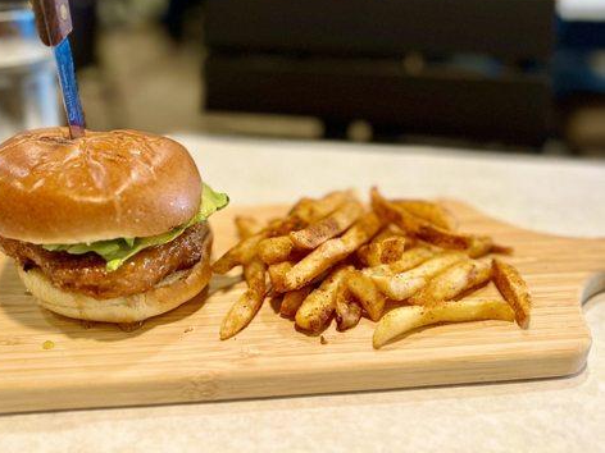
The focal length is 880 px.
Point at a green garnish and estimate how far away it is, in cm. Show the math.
Location: (137, 245)
Endpoints: (46, 250), (228, 201)
Apparent span = √((228 - 46)² + (250 - 201)²) = 188 px
Physical span ≈ 9.4 cm
Depth = focal length × physical span / apparent span = 880 × 9.4 / 188 = 44.0 cm
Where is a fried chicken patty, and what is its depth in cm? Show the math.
Location: (95, 266)
Endpoints: (5, 254), (200, 256)
Apparent span = √((200 - 5)² + (256 - 254)²) = 195 px
Physical span ≈ 9.7 cm
Depth = focal length × physical span / apparent span = 880 × 9.7 / 195 = 43.8 cm
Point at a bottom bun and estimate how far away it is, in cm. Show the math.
Location: (127, 303)
Endpoints: (37, 301), (207, 283)
Apparent span = √((207 - 37)² + (301 - 283)²) = 171 px
Physical span ≈ 8.6 cm
Depth = focal length × physical span / apparent span = 880 × 8.6 / 171 = 44.3 cm
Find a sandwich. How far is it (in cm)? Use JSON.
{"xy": [100, 220], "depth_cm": 42.5}
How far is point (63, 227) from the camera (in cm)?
42.3
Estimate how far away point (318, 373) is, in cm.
41.9
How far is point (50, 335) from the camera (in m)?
0.447
